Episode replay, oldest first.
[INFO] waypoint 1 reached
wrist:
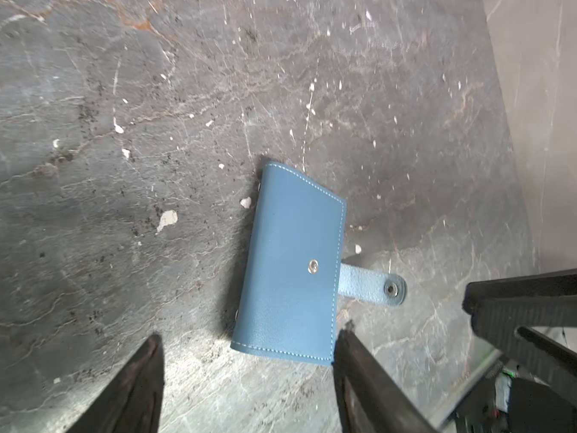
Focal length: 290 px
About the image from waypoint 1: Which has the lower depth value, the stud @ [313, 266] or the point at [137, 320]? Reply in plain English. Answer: It looks like the point at [137, 320] is nearer.
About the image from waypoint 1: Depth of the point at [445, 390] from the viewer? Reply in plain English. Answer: Close to 31.9 centimeters.
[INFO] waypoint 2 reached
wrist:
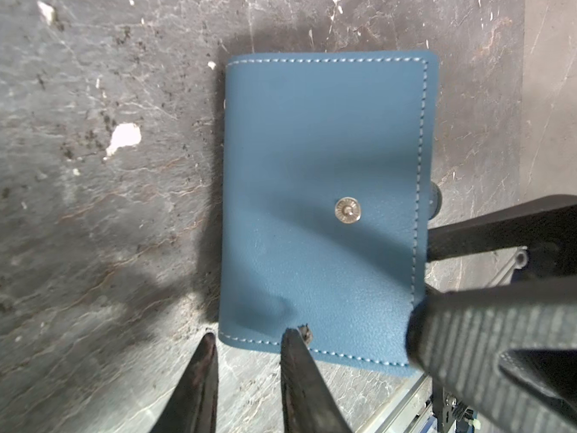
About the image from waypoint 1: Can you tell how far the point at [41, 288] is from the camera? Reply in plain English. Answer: I'd estimate 11.3 centimeters.
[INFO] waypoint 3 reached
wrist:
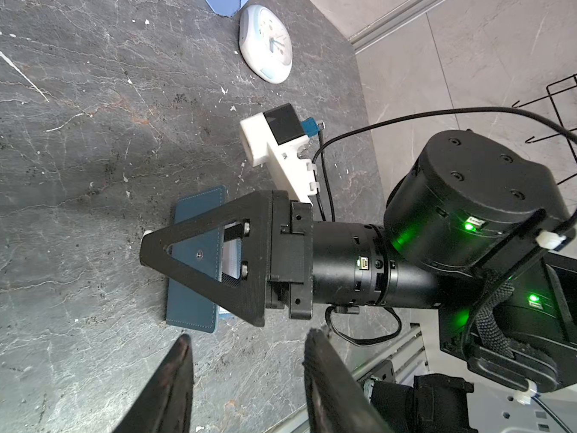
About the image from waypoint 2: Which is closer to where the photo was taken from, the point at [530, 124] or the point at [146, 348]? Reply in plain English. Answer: Should be the point at [146, 348].
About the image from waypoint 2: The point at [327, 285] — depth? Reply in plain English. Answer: Looks like 10.8 centimeters.
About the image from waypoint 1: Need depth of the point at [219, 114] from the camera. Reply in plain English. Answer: Approximately 17.5 centimeters.
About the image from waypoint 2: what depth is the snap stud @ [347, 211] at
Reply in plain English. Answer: Roughly 10.5 centimeters from the viewpoint.
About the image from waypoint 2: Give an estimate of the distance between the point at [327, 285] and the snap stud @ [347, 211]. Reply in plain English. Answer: Roughly 2.6 centimeters in a straight line.
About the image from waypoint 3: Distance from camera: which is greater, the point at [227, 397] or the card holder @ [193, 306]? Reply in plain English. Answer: I'd go with the point at [227, 397].
